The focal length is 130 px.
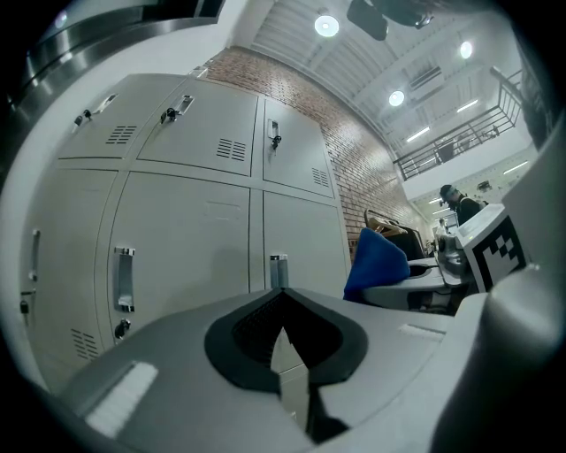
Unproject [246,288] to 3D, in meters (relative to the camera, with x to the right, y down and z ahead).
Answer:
(-0.070, 0.120, 0.232)

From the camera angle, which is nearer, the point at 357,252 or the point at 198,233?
the point at 357,252

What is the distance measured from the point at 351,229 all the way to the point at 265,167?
4.203ft

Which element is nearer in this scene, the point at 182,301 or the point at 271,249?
the point at 182,301

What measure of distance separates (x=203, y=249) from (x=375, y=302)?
26.7cm

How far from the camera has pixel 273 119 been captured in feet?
1.343

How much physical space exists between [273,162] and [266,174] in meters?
0.053

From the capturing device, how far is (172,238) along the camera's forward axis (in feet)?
0.630

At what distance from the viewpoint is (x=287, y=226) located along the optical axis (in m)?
0.314

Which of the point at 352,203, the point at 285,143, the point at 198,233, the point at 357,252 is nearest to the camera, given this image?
the point at 357,252

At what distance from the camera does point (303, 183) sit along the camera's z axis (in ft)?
1.254

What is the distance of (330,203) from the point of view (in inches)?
16.48

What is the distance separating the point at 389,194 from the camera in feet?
8.127

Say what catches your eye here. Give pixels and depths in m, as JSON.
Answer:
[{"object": "doors", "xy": [185, 238], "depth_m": 0.203}, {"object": "cloth", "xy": [377, 262], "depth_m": 0.131}]

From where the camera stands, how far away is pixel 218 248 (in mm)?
228

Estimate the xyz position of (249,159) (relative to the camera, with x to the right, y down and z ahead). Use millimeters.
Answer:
(-85, -165, 312)

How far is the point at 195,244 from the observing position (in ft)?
0.685

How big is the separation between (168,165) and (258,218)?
0.735 feet
